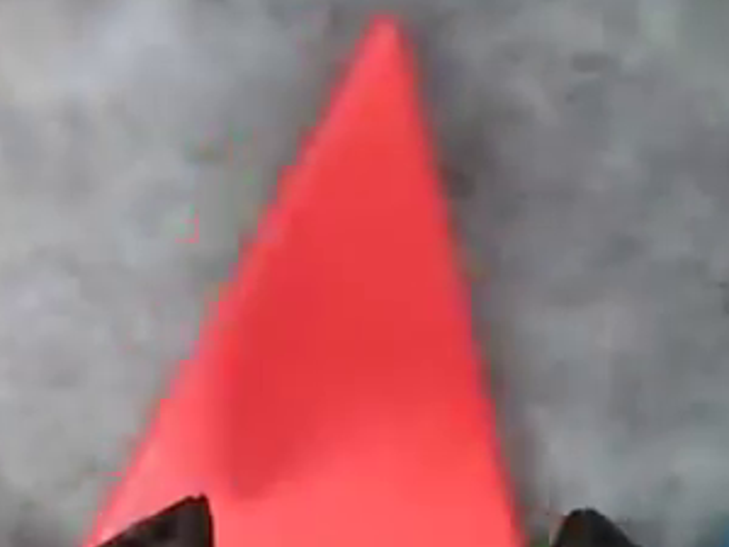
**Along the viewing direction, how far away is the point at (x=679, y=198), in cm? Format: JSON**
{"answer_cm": 13.0}

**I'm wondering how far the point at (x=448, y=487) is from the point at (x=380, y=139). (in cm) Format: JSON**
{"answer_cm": 4.3}

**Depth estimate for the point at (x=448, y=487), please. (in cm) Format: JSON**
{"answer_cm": 13.2}

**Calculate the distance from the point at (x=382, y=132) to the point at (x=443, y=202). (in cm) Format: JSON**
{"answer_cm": 1.3}

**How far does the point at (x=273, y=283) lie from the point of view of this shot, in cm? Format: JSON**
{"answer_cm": 12.6}

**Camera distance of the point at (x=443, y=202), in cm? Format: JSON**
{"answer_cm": 12.9}

